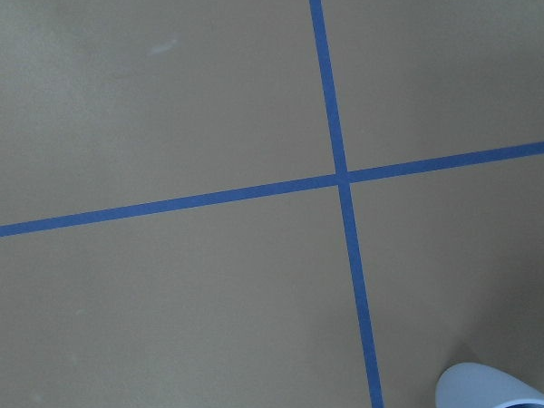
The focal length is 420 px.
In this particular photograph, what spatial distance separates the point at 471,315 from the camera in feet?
1.146

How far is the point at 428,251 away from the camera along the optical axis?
354 mm

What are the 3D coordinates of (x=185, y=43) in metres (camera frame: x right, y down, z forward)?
(-0.078, -0.145, 0.382)

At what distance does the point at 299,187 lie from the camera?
36.7 cm

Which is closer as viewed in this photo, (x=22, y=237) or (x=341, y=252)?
(x=341, y=252)

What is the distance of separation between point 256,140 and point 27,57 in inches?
9.11

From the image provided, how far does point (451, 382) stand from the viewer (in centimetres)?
31.9

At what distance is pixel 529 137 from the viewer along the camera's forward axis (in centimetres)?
34.8

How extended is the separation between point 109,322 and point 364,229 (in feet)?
0.796

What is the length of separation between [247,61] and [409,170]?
6.68 inches

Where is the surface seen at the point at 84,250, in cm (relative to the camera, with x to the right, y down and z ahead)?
(-17.1, 4.3, 38.6)

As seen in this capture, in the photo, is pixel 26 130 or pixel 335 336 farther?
pixel 26 130

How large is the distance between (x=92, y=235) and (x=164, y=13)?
21.2 centimetres

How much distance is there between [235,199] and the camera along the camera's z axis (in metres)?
0.373

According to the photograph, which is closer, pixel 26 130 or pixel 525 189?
pixel 525 189

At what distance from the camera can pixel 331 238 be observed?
363mm

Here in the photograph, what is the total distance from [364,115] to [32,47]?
12.35 inches

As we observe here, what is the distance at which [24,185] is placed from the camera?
394 millimetres

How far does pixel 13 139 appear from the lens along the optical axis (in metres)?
0.397

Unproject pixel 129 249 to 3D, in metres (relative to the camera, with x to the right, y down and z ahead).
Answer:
(-0.129, 0.041, 0.382)

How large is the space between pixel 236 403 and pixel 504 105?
13.51 inches
